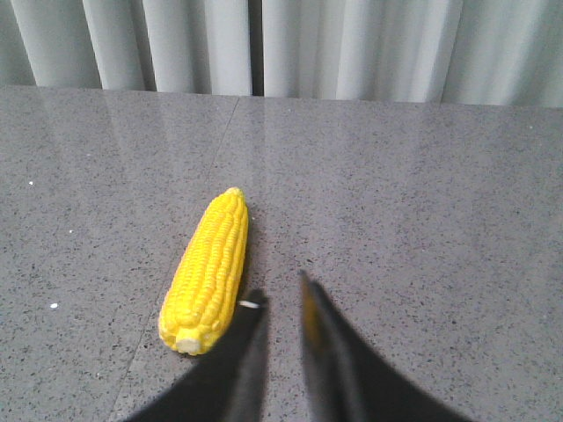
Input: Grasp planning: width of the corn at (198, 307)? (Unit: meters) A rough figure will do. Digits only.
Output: 0.05
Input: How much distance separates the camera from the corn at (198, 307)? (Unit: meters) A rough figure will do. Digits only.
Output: 0.29
